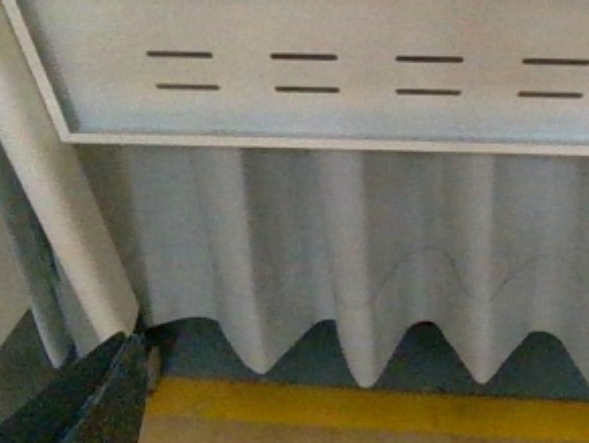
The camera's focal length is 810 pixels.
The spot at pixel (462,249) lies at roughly 714 mm from the camera.
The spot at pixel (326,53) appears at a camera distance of 558 mm.
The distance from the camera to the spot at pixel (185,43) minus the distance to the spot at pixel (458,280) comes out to -195 mm.
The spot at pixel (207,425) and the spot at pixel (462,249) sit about 288 mm from each other.
